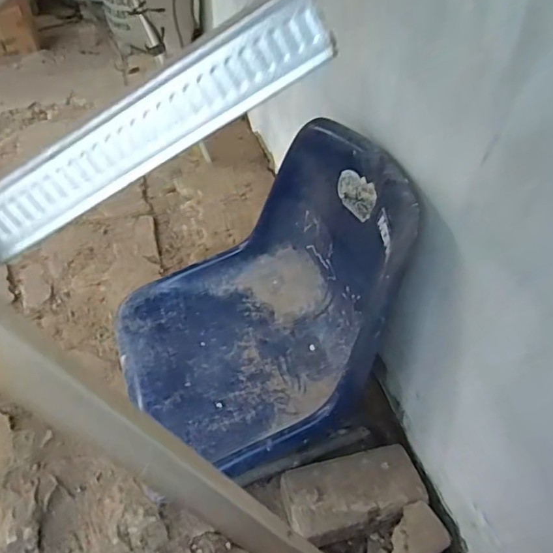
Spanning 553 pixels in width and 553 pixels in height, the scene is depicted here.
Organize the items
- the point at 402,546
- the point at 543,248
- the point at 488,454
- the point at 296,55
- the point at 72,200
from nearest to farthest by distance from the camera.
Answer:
the point at 296,55 < the point at 72,200 < the point at 543,248 < the point at 488,454 < the point at 402,546

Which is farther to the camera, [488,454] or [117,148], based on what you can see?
[488,454]

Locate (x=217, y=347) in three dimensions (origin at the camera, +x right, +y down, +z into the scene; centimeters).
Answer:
(-11.1, 13.9, 92.9)

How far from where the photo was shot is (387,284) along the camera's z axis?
0.628 metres

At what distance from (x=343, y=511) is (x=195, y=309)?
0.474 m

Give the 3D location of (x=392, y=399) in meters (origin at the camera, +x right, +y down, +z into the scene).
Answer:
(0.210, 0.226, 0.884)

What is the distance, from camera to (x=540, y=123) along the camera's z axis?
1.531ft

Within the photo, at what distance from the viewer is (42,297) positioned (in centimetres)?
113.0

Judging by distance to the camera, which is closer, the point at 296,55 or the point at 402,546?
the point at 296,55

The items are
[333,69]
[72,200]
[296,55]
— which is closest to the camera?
[296,55]

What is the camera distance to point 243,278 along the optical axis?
3.373ft

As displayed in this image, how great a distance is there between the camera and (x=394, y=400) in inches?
34.50

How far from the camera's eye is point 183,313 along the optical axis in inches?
38.90

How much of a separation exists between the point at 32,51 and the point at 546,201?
7.544 feet

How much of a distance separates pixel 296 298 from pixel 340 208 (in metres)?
0.239

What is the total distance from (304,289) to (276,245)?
4.07 inches

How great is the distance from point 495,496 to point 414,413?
0.199 m

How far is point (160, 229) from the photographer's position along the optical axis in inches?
52.56

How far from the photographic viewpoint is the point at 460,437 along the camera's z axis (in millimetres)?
688

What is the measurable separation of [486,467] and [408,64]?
1.772 ft

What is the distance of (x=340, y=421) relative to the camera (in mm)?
727

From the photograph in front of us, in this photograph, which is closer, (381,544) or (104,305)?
(381,544)

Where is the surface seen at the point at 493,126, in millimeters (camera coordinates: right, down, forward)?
(225, -153, 524)
